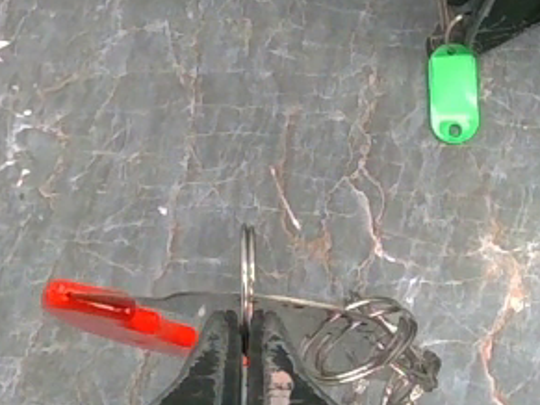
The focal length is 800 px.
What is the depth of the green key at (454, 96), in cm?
37.9
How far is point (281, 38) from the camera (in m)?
0.401
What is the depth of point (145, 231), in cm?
38.8
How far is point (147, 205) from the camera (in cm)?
39.1
